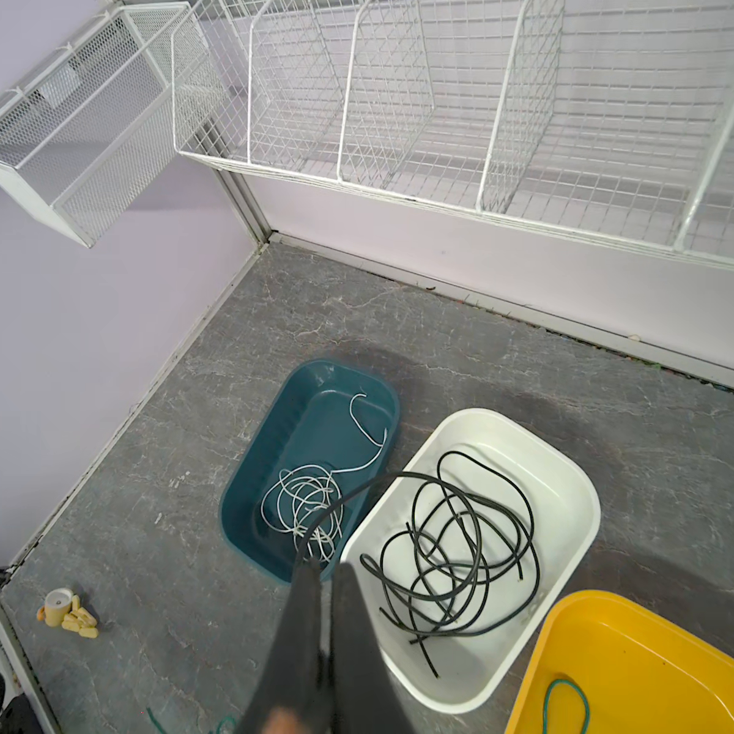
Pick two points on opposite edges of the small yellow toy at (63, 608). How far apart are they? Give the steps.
Physical size ~ 7.4 cm
Opposite edges: (44, 602), (97, 619)
Apparent size = sqrt((97 - 44)**2 + (619 - 602)**2) = 56 px
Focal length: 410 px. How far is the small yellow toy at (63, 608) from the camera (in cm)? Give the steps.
Distance = focal length * physical size / apparent size = 410 * 7.4 / 56 = 54.2 cm
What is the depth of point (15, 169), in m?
0.392
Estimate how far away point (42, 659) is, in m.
0.548
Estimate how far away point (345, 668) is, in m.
0.064
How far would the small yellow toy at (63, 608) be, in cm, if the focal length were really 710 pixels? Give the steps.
Distance = focal length * physical size / apparent size = 710 * 7.4 / 56 = 93.8 cm
